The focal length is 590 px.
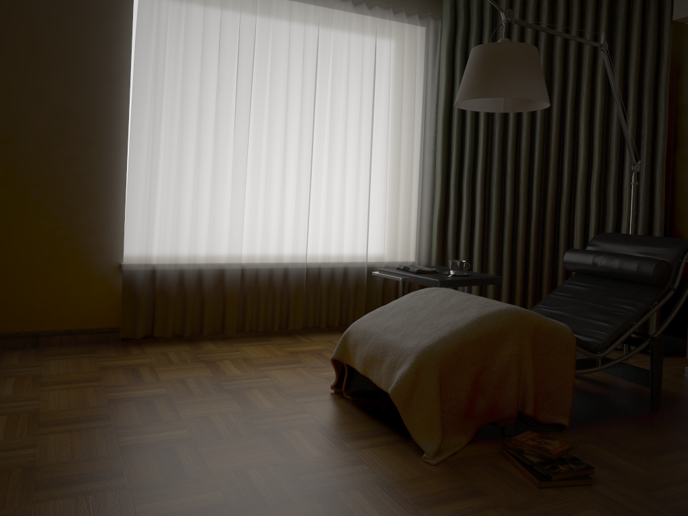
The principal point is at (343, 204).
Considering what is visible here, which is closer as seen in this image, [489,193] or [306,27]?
[306,27]

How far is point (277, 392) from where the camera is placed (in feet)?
9.16

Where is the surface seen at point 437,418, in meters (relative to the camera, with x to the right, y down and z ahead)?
(0.34, 0.79, 2.19)

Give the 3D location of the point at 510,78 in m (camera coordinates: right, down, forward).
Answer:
(0.75, -0.57, 2.67)

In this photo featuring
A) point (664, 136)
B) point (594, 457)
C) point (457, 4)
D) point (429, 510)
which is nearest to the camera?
point (429, 510)

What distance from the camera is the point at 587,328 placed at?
2.83 meters

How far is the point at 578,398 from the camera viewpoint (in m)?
2.90

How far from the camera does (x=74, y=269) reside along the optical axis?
3454 millimetres

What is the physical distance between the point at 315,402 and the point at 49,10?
2.60 metres

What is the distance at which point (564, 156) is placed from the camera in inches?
162

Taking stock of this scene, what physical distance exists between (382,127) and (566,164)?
130cm

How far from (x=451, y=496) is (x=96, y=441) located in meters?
1.28

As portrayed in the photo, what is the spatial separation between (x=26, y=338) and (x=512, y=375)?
2653 millimetres

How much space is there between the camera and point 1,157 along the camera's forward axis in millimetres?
3273

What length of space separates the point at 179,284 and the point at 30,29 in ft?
5.51

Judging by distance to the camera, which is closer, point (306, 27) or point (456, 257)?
point (306, 27)

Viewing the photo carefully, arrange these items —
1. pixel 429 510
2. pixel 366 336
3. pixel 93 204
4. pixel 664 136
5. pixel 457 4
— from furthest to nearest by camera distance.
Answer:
1. pixel 457 4
2. pixel 664 136
3. pixel 93 204
4. pixel 366 336
5. pixel 429 510

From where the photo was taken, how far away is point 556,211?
4.20 meters

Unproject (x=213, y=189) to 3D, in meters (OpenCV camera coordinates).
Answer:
(-0.81, -0.09, 3.68)

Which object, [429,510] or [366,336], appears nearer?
[429,510]

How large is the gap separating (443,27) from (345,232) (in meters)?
1.67

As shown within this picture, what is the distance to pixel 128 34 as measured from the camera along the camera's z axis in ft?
11.6

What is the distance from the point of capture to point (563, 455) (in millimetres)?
2083
